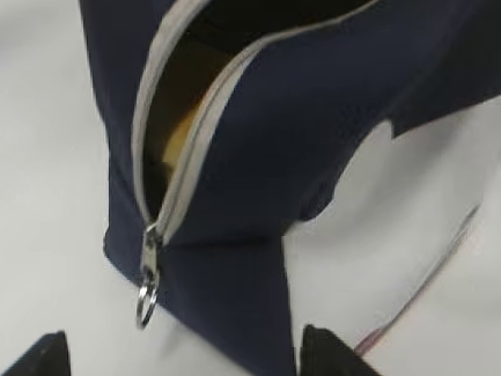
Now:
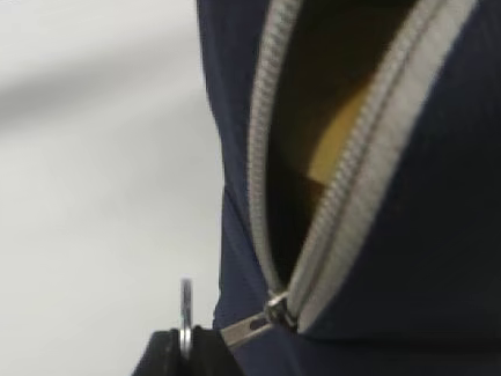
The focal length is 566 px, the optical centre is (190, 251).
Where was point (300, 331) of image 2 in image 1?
[165, 243]
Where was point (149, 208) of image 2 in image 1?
[36, 162]
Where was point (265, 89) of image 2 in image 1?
[139, 120]
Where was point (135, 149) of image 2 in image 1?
[13, 110]
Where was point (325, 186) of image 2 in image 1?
[173, 165]
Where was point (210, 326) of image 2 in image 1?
[99, 251]
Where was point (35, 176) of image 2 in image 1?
out of view
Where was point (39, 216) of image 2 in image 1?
out of view
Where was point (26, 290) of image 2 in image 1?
out of view
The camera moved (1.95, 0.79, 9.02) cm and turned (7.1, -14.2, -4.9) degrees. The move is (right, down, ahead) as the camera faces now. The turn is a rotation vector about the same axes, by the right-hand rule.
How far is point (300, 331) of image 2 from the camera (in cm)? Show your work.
Same point in image 1: (165, 243)
Lens distortion: small
Without the rotation = (165, 243) rotated by (-7.1, 14.2, 4.9) degrees = (305, 318)
Shift in y = 318 - 331 = -13 px
Pixels from centre = 318 - 251 = 67 px
Depth = (focal length × move down - pixels from centre × move ahead) / shift = (566 × 0.79 - 67 × 9.02) / (-13) = (447.14 - 604.34) / (-13) = -157.2 / (-13) = 12.1 cm
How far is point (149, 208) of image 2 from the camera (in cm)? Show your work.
Same point in image 1: (36, 162)
Lens distortion: small
Without the rotation = (36, 162) rotated by (-7.1, 14.2, 4.9) degrees = (186, 229)
Shift in x = 186 - 149 = 37 px
Pixels from centre = 186 - 190 = -4 px
Depth = (focal length × move right - pixels from centre × move ahead) / shift = (566 × 1.95 - (-4) × 9.02) / 37 = (1103.7 - (-36.08)) / 37 = 1139.78 / 37 = 30.8 cm
